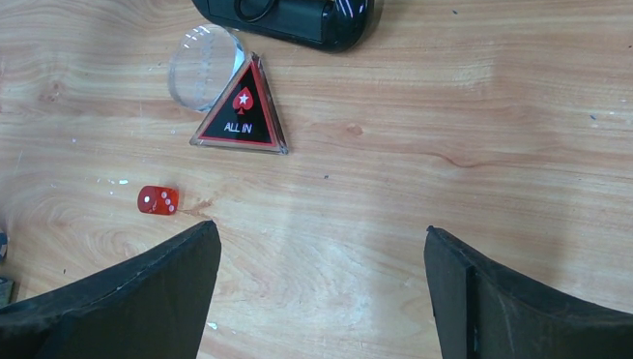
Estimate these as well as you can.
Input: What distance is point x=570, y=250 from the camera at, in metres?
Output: 0.170 metres
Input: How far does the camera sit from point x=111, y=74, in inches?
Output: 12.8 inches
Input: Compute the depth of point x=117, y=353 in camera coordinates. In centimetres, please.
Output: 8.3 centimetres
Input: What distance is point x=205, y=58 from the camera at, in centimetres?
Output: 27.5 centimetres
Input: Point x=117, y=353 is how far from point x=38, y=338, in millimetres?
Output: 24 millimetres
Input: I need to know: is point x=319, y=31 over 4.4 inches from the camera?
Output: yes
